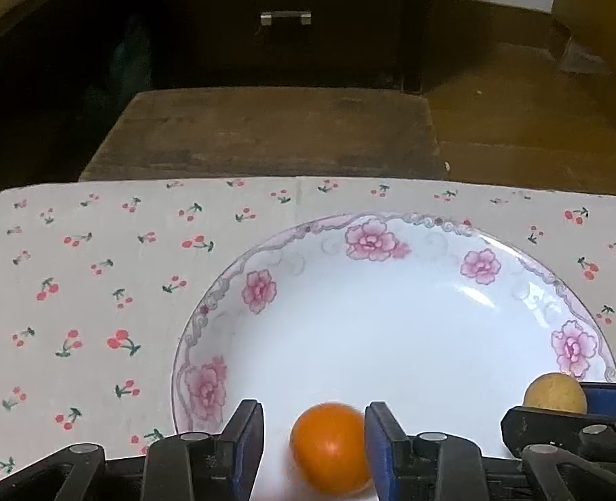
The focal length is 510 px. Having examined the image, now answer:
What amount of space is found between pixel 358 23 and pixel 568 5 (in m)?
0.67

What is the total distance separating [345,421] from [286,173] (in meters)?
0.22

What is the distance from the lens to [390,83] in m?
1.00

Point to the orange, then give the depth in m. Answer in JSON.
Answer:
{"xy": [329, 447], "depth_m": 0.169}

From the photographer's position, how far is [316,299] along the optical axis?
9.70 inches

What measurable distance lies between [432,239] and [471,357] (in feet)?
0.21

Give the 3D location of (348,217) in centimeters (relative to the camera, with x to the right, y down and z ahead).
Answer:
(2.0, -1.7, 25.8)

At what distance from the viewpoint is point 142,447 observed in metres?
0.20

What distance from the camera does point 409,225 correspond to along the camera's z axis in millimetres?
258

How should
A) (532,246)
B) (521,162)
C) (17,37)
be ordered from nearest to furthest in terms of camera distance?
(532,246) → (17,37) → (521,162)

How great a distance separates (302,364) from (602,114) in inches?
44.05

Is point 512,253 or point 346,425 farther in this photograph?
point 512,253

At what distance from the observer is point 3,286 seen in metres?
0.27

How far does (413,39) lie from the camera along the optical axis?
3.029ft

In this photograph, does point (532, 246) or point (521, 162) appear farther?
point (521, 162)

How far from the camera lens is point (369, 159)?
1.224 feet

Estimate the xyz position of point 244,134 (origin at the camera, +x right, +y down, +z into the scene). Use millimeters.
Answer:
(-50, -93, 399)

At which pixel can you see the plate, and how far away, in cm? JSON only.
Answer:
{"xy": [483, 264], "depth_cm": 24.7}

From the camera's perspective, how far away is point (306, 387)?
21.6cm
